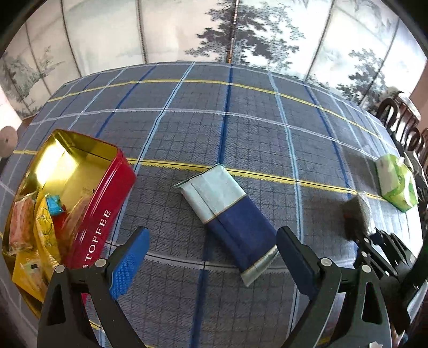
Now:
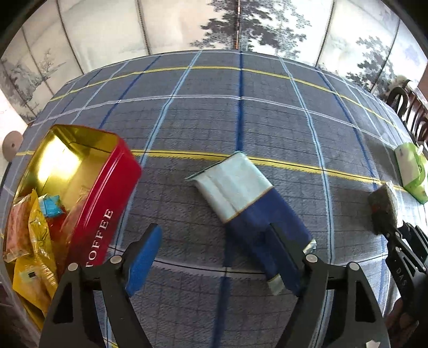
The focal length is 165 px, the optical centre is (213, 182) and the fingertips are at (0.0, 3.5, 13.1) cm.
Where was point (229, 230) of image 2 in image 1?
[208, 230]
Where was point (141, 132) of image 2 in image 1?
[136, 142]
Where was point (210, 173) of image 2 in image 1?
[194, 182]
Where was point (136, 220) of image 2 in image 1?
[130, 220]
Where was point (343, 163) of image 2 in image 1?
[318, 174]
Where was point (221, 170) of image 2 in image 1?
[203, 180]
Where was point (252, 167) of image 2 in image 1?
[230, 178]
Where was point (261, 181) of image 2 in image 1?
[236, 190]
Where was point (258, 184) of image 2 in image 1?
[233, 193]
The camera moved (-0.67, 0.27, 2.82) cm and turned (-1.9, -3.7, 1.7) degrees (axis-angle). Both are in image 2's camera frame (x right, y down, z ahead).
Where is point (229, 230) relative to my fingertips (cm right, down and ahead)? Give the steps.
Same point in image 1: (208, 230)
Lens distortion: small
With the camera's turn undone = (208, 230) rotated by (1.9, 3.7, -1.7) degrees = (220, 224)
Shift in x = 220 - 229 = -9 px, too small to triangulate
Estimated depth ~ 13.4 cm
Right of the camera ~ 1.3 cm
Down from the camera ~ 4.1 cm
From the fingertips = (right, down, depth) - fingertips = (1.3, 4.1, 13.4) - (0.0, 3.5, 13.1) = (1.3, 0.6, 0.3) cm
Is that point where the fingertips would close? yes
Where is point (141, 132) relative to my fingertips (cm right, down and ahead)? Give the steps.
Same point in image 1: (136, 142)
Lens distortion: too large to triangulate
Estimated depth ~ 18.9 cm
Right of the camera ~ -9.1 cm
Down from the camera ~ -6.3 cm
From the fingertips = (right, down, depth) - fingertips = (-9.1, -6.3, 18.9) - (0.0, 3.5, 13.1) = (-9.1, -9.8, 5.8) cm
Is that point where the fingertips would close? no
